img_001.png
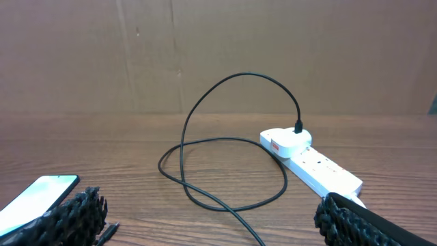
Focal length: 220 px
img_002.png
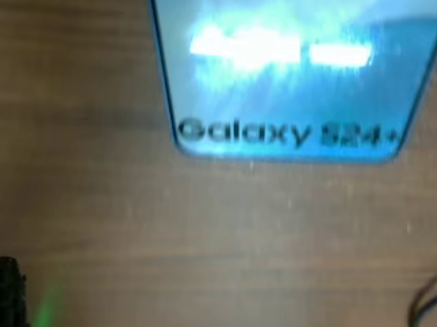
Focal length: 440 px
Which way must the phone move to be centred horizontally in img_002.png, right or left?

left

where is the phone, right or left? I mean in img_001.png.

left

